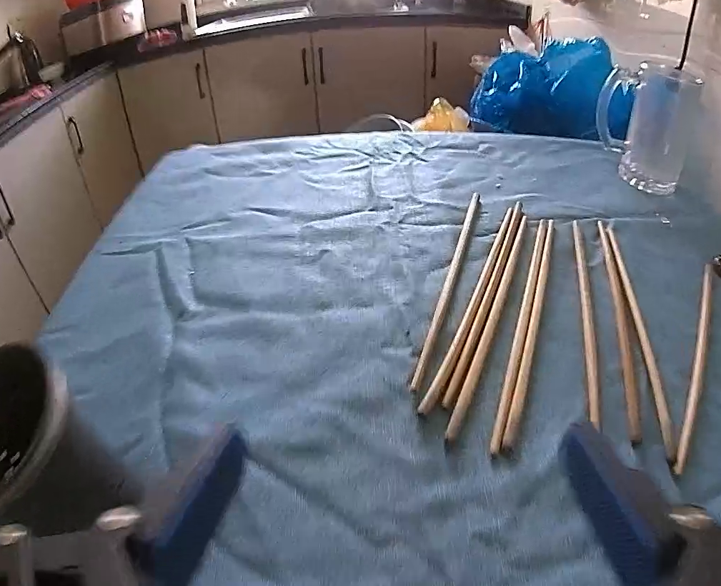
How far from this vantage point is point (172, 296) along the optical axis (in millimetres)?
326

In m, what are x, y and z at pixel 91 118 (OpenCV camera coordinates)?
(-0.883, -0.560, 1.151)

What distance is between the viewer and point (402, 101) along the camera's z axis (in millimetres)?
1374

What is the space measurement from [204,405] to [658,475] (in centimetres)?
27.0

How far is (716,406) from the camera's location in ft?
0.708

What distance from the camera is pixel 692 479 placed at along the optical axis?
182 mm

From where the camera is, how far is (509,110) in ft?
2.352

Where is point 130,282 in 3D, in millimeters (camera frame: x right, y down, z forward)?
(-198, -10, 341)

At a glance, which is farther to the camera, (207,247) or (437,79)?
(437,79)

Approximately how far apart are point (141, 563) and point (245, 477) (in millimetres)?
162

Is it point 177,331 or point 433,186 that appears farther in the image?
point 433,186

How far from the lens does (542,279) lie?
0.310 m

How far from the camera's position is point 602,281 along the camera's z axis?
0.315 meters

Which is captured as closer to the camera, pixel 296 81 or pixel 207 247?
pixel 207 247

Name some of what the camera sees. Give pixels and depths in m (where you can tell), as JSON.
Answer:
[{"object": "blue plastic bag", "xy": [542, 88], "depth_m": 0.669}, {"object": "black utensil cup", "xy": [10, 442]}, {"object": "blue tablecloth", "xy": [296, 285], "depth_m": 0.327}]

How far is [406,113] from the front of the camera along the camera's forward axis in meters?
1.403

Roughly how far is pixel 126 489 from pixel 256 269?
0.205 meters

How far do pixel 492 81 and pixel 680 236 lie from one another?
556mm
